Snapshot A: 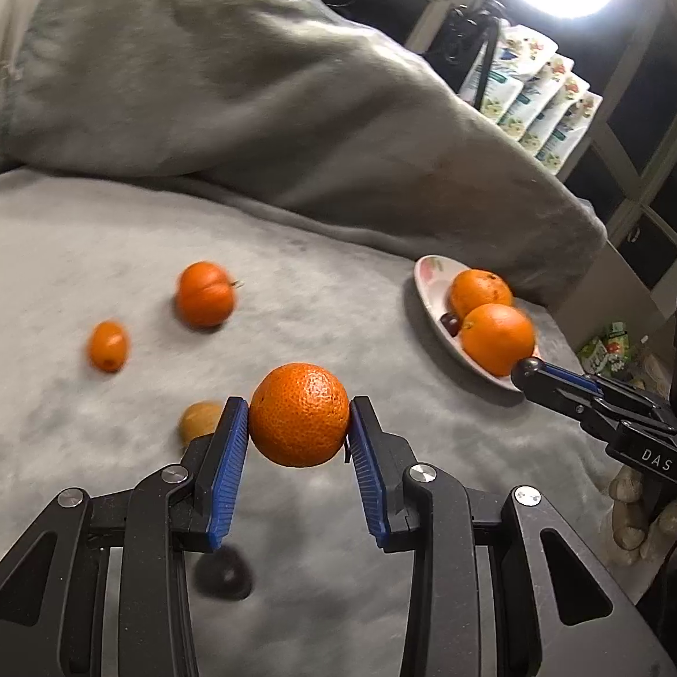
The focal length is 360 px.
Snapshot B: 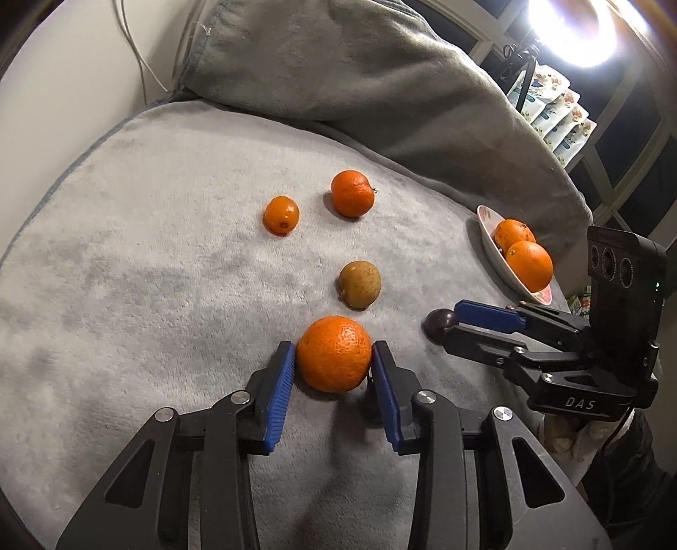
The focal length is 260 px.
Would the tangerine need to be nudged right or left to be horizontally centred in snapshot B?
Left.

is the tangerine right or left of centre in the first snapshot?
Left.

